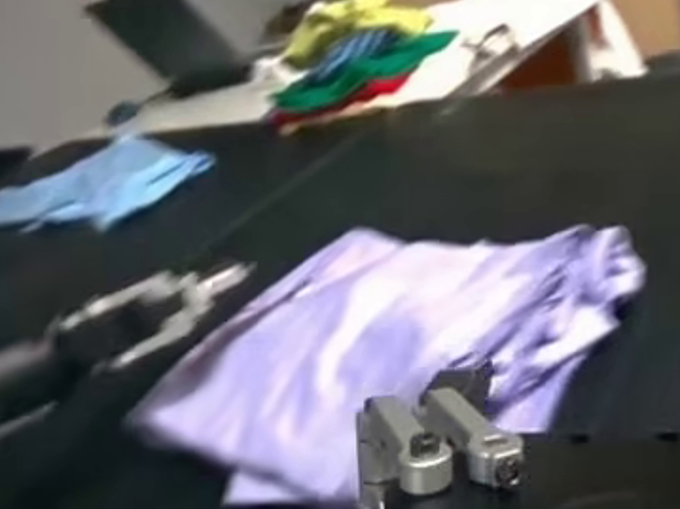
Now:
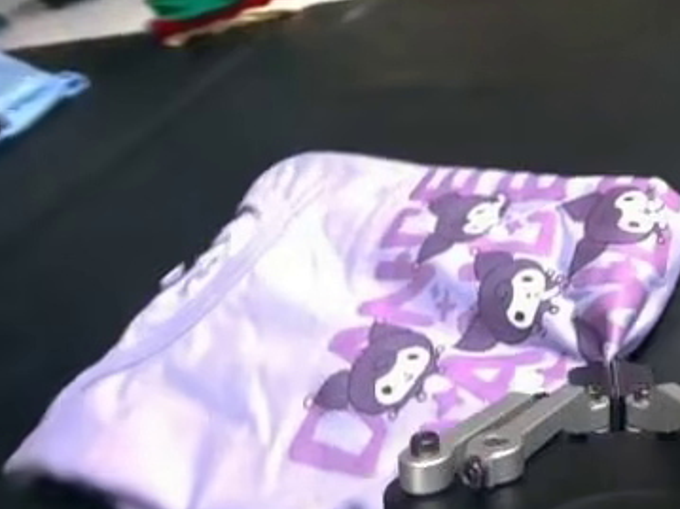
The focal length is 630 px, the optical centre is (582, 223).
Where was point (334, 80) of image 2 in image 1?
[432, 166]
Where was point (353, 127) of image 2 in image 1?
[452, 206]
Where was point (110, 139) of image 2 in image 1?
[235, 209]
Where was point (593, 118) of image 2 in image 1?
[664, 204]
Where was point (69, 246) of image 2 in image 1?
hidden
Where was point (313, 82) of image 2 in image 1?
[414, 167]
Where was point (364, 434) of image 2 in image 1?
hidden
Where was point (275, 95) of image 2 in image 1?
[380, 178]
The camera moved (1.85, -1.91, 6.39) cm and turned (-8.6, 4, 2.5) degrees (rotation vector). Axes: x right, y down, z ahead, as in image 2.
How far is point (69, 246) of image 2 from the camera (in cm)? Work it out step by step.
In image 1: hidden, so can't triangulate
Depth by eye ≈ 48.3 cm
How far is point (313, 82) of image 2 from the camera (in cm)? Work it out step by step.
In image 1: (414, 167)
Lens distortion: small
Without the rotation = (414, 167) rotated by (8.6, -4, -2.5) degrees = (357, 76)
Shift in x = 357 − 313 = 44 px
Pixels from centre = 357 − 582 = -225 px
Depth = (focal length × move right − pixels from centre × move ahead) / shift = (630 × 1.85 − (-225) × 6.39) / 44 = (1165.5 − (-1437.75)) / 44 = 2603.25 / 44 = 59.2 cm
